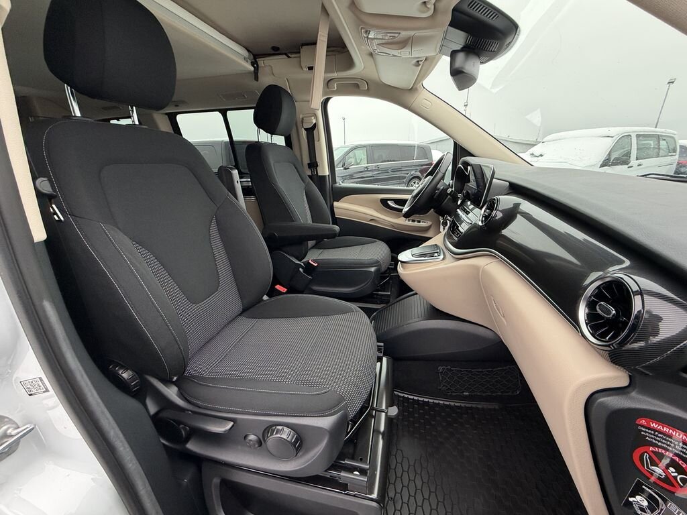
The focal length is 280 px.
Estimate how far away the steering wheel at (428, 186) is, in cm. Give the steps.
Edge pixels: (451, 153), (404, 218)
True size ≈ 41.1 cm
Size in pixels = sqrt((451 - 404)^2 + (218 - 153)^2) = 80 px
Distance = focal length * true size / size in pixels = 280 * 41.1 / 80 = 143.8 cm
